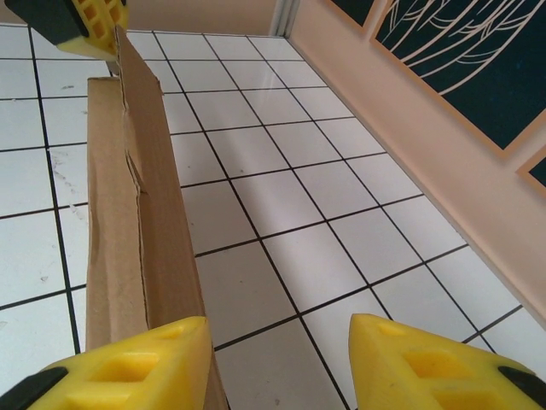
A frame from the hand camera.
**How far is the point at (x=165, y=21) from me, looking through this camera?**
681 mm

**How far is the point at (x=337, y=352) from me, looking through this camera?**
336 mm

**How far is the point at (x=158, y=260) from me, looking through this camera?**
171 mm

**How far is the point at (x=162, y=376) from me, looking through this camera?**
61 mm

**How far is the point at (x=421, y=208) from me, looking through this camera?**
513 mm

**How far is the point at (x=194, y=358) from me, looking through this camera?**
77 mm

